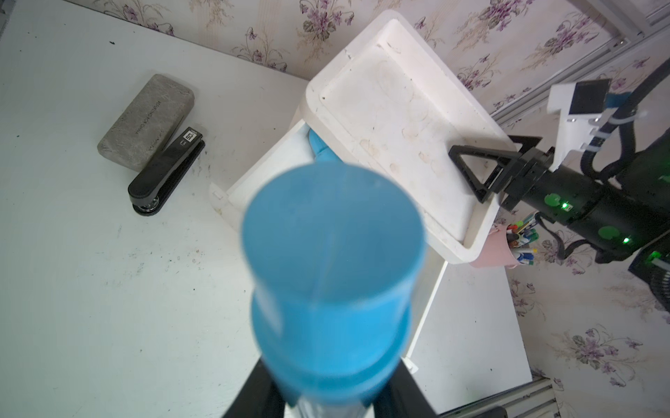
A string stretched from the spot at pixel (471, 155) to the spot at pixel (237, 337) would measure 432 millimeters.
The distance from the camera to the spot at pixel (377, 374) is 65 millimeters.
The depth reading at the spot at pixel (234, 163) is 445 millimeters.
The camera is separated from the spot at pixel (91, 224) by 336 millimeters.
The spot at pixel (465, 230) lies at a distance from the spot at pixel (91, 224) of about 517 millimeters.
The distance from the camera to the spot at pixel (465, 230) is 301 millimeters.
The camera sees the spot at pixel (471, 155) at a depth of 328 millimeters.
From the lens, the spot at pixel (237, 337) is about 372 millimeters away.
